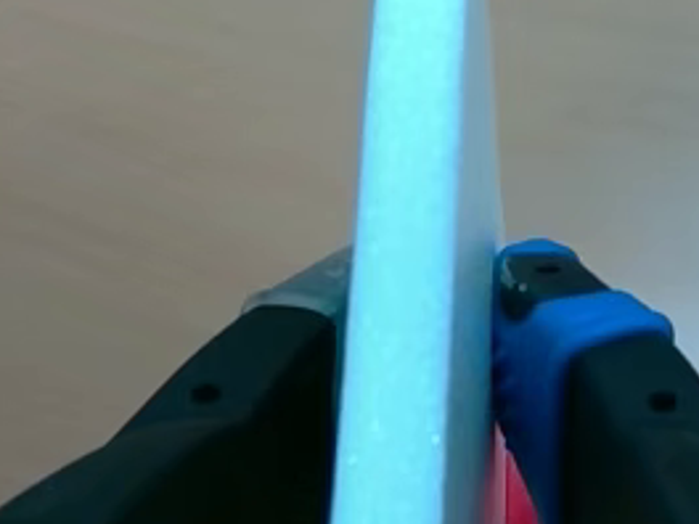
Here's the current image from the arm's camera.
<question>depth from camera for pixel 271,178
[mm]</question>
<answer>About 276 millimeters.</answer>
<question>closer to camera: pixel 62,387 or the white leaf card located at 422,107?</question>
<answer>That would be the white leaf card located at 422,107.</answer>
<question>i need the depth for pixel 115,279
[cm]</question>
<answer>26.9 centimeters from the camera.</answer>
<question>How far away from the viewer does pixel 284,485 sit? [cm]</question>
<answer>10.3 centimeters or so.</answer>
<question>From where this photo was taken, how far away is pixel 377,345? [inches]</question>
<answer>Estimated at 3.3 inches.</answer>
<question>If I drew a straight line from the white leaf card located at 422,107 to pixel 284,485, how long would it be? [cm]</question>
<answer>The distance is about 3.9 centimeters.</answer>
